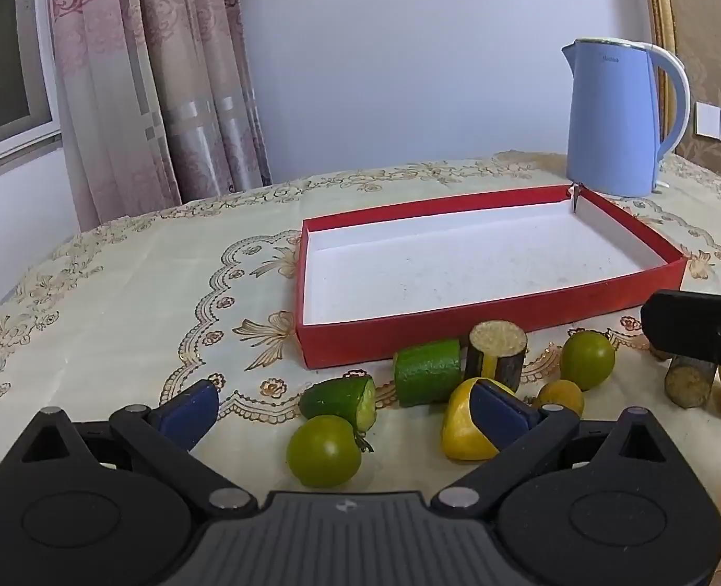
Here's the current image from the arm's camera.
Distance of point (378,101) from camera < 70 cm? nope
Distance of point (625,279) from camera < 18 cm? nope
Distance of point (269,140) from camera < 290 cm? yep
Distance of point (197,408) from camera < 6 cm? nope
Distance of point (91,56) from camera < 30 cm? nope
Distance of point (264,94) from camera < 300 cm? yep
